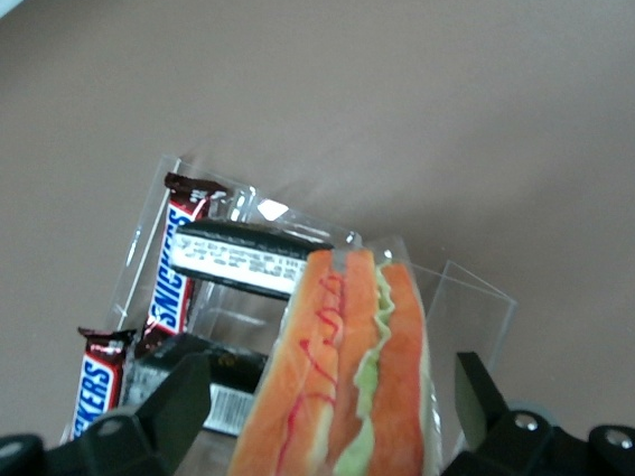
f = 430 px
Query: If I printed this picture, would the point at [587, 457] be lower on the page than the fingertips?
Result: yes
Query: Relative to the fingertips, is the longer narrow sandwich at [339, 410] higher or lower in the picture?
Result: lower
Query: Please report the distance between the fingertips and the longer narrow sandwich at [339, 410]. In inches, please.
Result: 1.4
